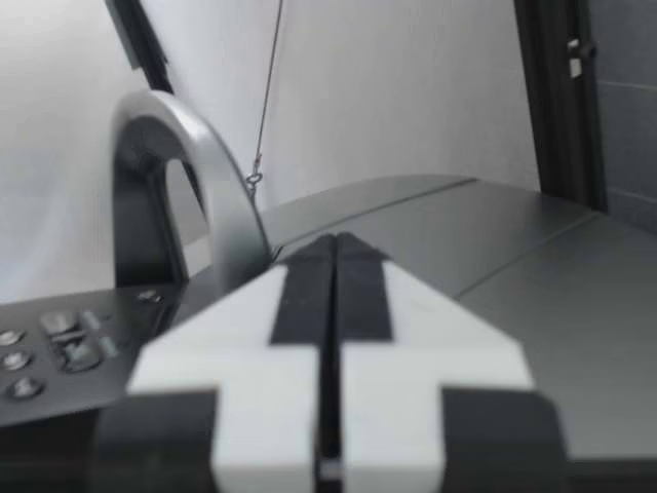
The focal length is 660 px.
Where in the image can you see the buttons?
(15,361)

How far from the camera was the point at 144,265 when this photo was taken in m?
0.235

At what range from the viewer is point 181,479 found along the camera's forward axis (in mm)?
57

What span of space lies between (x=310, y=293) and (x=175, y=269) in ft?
0.512

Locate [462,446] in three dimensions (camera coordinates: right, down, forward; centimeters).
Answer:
(1.2, 1.7, 5.8)

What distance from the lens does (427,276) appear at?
22.5 cm

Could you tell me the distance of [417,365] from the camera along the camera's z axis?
2.71 inches

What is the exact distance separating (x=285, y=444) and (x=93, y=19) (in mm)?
799

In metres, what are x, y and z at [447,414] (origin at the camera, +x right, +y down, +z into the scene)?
(0.011, 0.015, 0.062)

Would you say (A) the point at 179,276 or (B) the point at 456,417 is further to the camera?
(A) the point at 179,276

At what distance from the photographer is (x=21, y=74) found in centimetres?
77.8

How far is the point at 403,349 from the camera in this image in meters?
0.072

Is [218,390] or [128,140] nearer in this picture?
[218,390]

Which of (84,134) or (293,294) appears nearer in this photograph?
(293,294)

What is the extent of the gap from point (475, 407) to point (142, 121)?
14.9 cm

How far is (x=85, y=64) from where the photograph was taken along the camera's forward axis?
776 millimetres

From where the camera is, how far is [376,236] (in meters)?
0.262

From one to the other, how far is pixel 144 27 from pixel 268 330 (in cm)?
70.9
